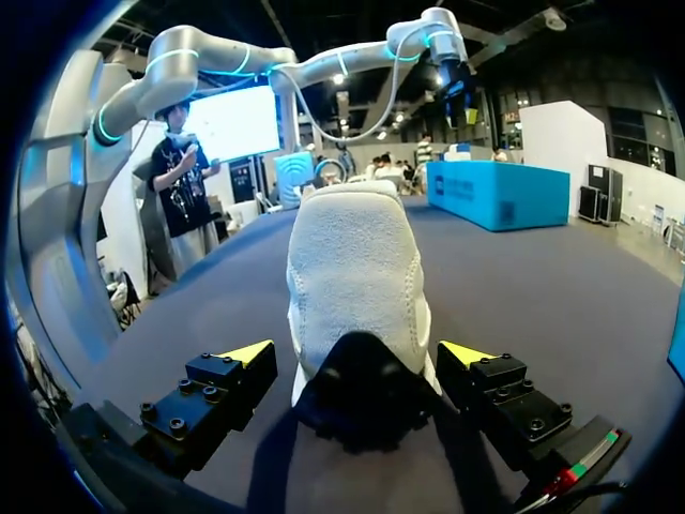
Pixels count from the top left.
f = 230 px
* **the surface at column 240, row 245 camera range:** 0.5 meters
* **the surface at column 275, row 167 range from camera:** 2.8 meters
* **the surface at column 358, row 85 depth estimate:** 4.9 meters
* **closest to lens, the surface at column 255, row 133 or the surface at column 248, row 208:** The surface at column 255, row 133
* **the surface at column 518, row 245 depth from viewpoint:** 0.3 meters
